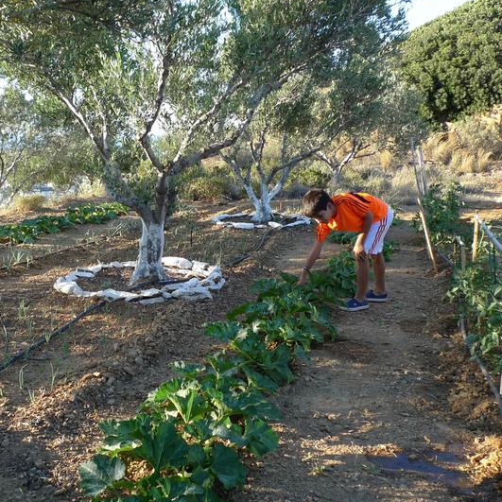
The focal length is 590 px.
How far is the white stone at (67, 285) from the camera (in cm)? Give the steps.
Opposite edges: (53, 283), (84, 290)
True size ≈ 39.4 cm
Size in the image = √((84 − 53)² + (290 − 283)²) = 32 px
Depth = focal length × true size ÷ size in the image = 590 × 39.4 ÷ 32 = 726.4 cm
